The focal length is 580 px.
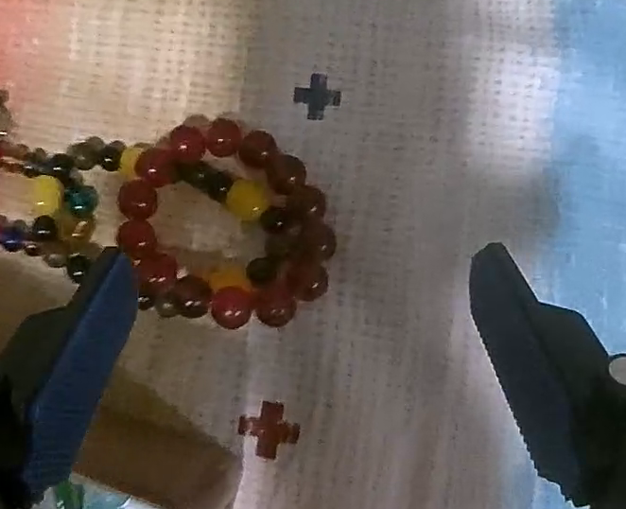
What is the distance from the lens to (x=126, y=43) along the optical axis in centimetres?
20.3

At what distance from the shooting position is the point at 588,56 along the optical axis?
0.186 metres

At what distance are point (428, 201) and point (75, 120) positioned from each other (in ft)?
0.430

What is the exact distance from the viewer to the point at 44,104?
0.201 m

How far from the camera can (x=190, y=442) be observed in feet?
0.596

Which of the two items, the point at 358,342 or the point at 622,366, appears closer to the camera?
the point at 622,366

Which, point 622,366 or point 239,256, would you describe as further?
point 239,256

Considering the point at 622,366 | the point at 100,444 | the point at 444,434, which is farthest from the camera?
the point at 444,434

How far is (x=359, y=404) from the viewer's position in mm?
180

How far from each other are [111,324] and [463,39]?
155 millimetres

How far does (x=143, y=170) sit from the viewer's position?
0.596 ft

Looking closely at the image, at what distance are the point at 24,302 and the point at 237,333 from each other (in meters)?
0.078

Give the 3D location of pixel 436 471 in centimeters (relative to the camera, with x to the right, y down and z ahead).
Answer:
(3.8, 7.0, 17.4)

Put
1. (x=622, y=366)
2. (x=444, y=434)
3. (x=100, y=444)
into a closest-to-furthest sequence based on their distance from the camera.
(x=622, y=366) → (x=100, y=444) → (x=444, y=434)

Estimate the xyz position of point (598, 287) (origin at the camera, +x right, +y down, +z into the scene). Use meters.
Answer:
(0.095, 0.015, 0.180)

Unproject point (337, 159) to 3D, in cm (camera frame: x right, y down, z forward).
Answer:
(0.8, -3.2, 19.3)

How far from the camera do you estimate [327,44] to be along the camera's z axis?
0.647ft

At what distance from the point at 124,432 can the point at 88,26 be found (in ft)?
0.498

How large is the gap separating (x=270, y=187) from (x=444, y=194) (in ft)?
0.189

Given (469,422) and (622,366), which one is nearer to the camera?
(622,366)

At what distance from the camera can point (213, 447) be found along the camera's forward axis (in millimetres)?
182

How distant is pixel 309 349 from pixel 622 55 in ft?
0.503

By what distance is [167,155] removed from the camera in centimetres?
18.4
